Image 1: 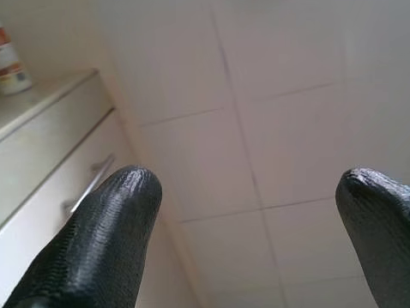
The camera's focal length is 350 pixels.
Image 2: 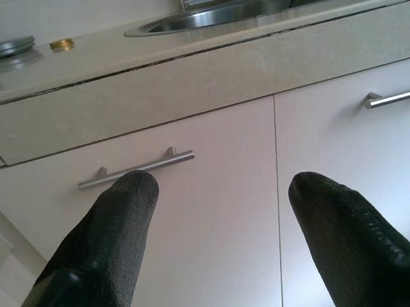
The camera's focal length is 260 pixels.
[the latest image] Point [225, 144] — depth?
34.2 centimeters
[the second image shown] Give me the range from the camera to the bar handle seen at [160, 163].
30.2 centimeters
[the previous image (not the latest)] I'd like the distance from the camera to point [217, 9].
53.8 centimeters
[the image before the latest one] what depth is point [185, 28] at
55.8 centimeters
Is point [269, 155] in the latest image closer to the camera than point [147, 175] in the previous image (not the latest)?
no
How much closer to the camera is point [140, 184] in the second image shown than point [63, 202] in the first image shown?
37.5 centimeters
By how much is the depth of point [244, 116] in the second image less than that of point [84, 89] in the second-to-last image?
23.1 centimeters
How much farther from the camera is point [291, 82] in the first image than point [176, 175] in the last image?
23.3 centimeters
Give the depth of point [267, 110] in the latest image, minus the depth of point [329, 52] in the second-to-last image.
-21.8 centimeters
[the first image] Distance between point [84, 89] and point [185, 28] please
18.7 centimeters
